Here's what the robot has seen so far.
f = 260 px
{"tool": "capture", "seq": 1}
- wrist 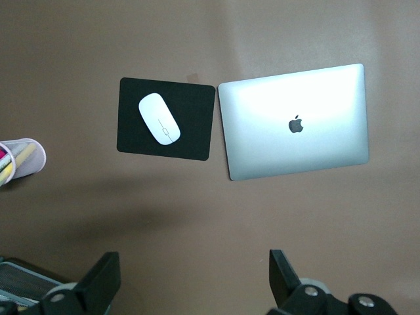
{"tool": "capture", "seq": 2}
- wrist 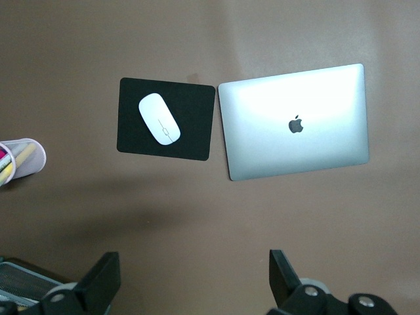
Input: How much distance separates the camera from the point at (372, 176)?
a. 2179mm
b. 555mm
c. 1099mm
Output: b
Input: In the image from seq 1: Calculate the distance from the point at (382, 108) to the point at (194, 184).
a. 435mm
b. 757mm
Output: a
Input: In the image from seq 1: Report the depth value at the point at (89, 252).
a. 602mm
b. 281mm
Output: a
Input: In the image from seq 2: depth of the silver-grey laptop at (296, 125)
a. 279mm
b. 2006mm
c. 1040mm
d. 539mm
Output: d
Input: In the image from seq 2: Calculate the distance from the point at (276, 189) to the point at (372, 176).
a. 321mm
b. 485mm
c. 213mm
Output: c
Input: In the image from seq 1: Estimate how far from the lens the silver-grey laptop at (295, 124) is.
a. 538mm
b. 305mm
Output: a
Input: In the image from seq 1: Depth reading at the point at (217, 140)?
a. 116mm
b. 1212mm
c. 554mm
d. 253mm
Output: c
